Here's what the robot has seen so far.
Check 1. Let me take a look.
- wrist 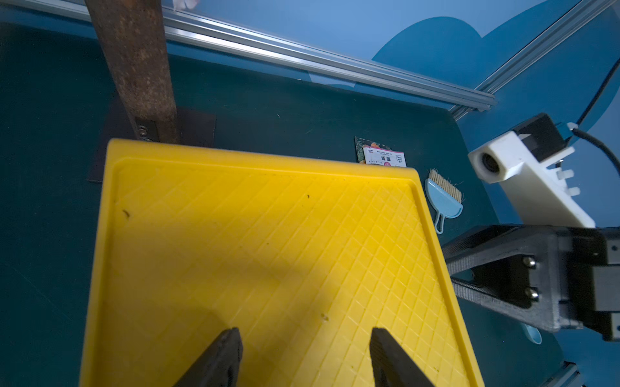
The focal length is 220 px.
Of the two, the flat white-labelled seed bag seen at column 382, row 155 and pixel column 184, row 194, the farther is the flat white-labelled seed bag seen at column 382, row 155.
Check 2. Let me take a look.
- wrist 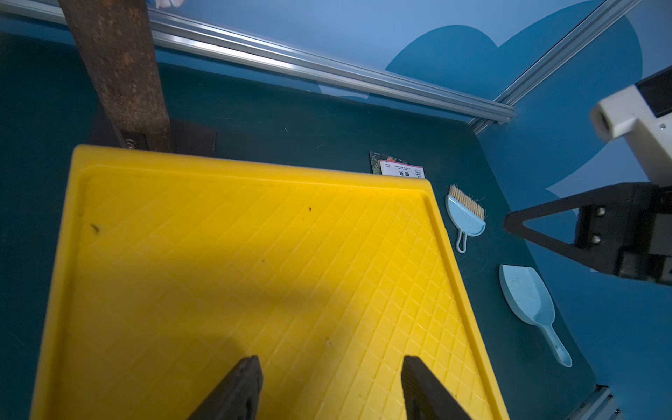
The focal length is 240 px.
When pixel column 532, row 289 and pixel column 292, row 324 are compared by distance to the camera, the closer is pixel column 292, row 324.
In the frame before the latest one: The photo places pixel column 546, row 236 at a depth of 15.0 centimetres.
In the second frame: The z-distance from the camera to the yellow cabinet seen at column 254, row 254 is 11.3 centimetres.
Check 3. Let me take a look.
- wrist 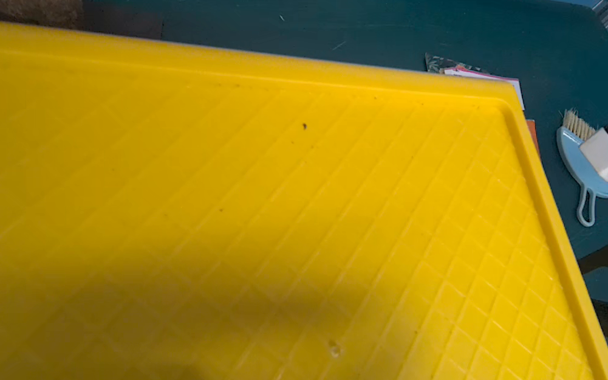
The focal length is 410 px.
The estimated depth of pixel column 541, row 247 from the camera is 14.1 centimetres.
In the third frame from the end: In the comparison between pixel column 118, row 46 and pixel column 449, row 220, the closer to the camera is pixel column 118, row 46.
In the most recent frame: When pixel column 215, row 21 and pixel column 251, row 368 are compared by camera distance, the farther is pixel column 215, row 21.
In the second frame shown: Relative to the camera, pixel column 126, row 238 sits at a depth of 9.6 centimetres.
